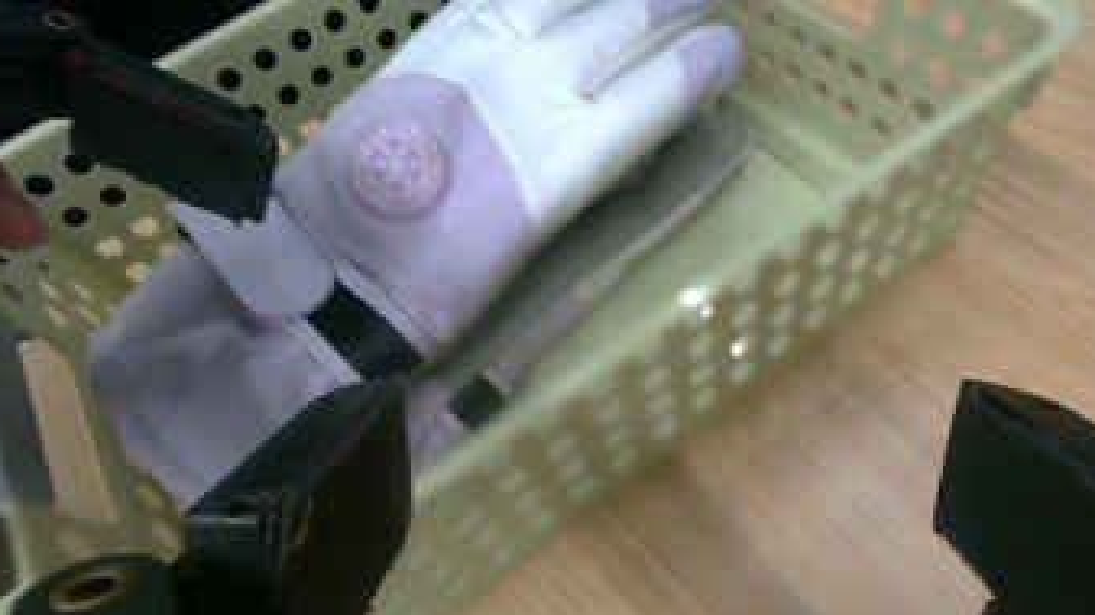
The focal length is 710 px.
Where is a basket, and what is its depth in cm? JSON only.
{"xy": [886, 85], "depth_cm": 24.2}
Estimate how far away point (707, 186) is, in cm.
26.1
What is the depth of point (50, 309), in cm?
21.7
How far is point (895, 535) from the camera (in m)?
0.20
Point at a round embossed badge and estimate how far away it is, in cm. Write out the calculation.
Location: (396, 163)
Endpoints: (351, 169), (445, 169)
Apparent size = 445 - 351 = 94 px
Real size ≈ 2.7 cm
Depth = focal length × real size / apparent size = 710 × 2.7 / 94 = 20.4 cm
